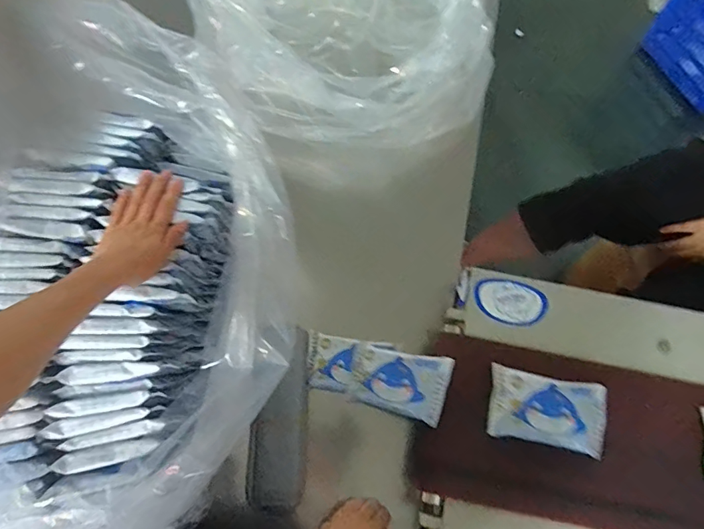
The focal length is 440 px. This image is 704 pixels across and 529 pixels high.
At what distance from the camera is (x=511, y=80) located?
2000mm

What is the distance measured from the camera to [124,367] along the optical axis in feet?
1.681

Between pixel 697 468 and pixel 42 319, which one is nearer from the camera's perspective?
pixel 42 319

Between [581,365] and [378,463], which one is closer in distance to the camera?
[581,365]

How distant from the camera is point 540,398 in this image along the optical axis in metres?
0.559

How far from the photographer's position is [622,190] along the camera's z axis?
0.952m

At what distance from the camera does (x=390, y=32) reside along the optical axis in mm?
857

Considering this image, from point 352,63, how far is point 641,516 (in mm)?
839

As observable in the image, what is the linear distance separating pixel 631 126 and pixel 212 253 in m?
2.074

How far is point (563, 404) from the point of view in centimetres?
55.8

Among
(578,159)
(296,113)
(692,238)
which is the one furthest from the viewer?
(578,159)

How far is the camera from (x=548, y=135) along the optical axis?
206.8cm

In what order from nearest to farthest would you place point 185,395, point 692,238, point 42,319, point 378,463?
1. point 42,319
2. point 185,395
3. point 692,238
4. point 378,463

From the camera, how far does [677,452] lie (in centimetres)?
56.3

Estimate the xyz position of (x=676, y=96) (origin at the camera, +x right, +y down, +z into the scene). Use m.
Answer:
(1.356, -0.704, 1.851)

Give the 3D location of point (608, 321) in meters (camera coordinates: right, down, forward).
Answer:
(0.374, 0.083, 0.646)

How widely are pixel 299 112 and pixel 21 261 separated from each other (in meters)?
0.459

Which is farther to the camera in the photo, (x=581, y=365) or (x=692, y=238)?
(x=692, y=238)

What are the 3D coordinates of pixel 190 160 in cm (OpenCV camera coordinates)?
(-24.6, -15.9, 67.5)

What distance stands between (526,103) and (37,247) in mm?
2017

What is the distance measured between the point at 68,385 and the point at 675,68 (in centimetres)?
226.6

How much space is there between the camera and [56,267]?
1.835 feet

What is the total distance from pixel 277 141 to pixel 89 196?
1.054 ft
